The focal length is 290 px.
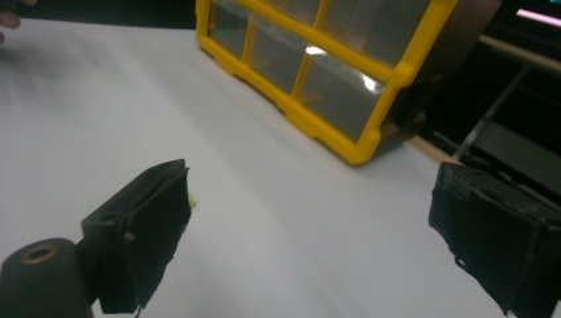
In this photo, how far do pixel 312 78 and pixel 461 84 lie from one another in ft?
4.504

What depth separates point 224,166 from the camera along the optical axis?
0.296m

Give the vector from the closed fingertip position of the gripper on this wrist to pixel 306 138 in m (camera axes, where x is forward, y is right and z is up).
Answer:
(0.270, 0.026, 0.033)

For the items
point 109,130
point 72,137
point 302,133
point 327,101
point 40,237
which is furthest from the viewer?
point 302,133

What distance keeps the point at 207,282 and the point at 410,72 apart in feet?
0.833

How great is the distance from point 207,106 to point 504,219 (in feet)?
1.175

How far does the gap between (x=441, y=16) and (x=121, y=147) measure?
0.315 meters

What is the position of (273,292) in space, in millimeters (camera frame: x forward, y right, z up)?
(202, -5, -94)

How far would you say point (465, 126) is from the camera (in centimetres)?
148.0

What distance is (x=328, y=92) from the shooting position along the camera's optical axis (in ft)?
1.181

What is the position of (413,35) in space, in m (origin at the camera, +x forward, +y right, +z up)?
(0.270, 0.126, 0.116)

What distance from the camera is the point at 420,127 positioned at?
0.415 meters

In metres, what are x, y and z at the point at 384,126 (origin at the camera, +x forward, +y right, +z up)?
(0.334, 0.121, 0.037)

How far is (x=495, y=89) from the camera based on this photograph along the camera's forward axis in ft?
4.411

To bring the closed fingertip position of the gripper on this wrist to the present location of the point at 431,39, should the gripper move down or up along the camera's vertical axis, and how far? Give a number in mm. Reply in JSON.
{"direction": "up", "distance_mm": 114}

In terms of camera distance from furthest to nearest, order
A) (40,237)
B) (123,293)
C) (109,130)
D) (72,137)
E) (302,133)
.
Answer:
(302,133) > (109,130) > (72,137) > (40,237) > (123,293)

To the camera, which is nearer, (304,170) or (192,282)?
(192,282)

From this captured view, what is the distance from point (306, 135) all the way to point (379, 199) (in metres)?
0.127

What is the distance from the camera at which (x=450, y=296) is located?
239 mm

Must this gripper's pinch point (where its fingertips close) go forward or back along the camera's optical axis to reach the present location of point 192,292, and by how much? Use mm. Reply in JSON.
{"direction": "forward", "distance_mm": 76}

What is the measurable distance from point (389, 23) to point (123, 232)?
11.95 inches

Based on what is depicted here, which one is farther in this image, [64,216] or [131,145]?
[131,145]

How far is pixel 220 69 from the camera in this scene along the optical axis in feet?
1.602

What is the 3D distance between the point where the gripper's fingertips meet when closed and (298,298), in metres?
0.130

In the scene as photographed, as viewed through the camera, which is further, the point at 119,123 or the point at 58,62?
the point at 58,62

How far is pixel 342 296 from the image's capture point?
8.41 inches

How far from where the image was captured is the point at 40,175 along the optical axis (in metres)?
0.230
